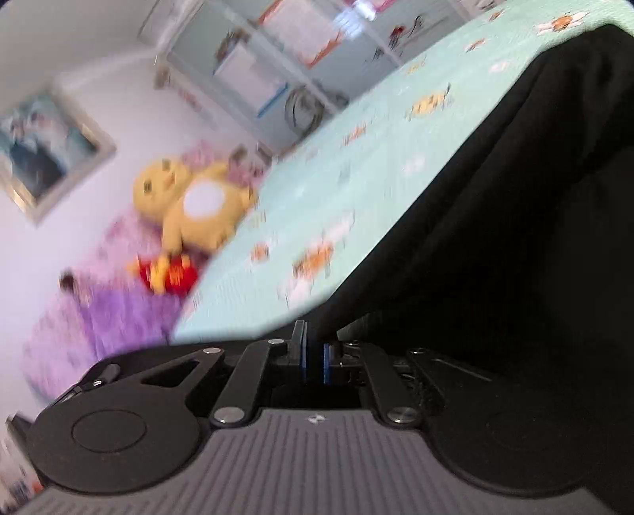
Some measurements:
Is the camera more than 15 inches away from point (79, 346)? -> Yes.
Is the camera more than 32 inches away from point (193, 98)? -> Yes.
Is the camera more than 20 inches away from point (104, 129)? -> Yes.
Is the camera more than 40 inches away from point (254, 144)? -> Yes.
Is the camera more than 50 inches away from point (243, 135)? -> Yes.
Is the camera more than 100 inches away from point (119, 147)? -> No.
